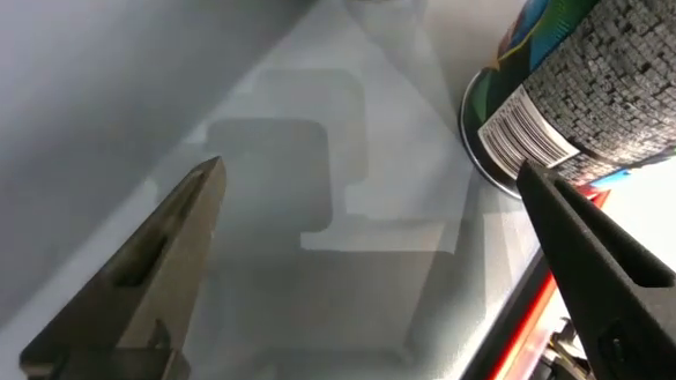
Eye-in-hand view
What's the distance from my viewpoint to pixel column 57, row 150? I'd estimate 15.6 cm.
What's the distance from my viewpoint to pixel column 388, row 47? I'd estimate 16.8 cm.
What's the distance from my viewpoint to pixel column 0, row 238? I'd estimate 14.6 cm.
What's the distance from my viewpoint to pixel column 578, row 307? I'd estimate 9.5 cm.
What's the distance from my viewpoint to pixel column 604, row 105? I'd estimate 8.6 cm.
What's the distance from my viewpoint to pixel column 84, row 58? I'd estimate 16.9 cm.
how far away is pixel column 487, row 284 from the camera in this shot Roughly 13.9 cm from the viewpoint.
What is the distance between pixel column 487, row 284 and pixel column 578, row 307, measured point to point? About 4.5 cm apart.
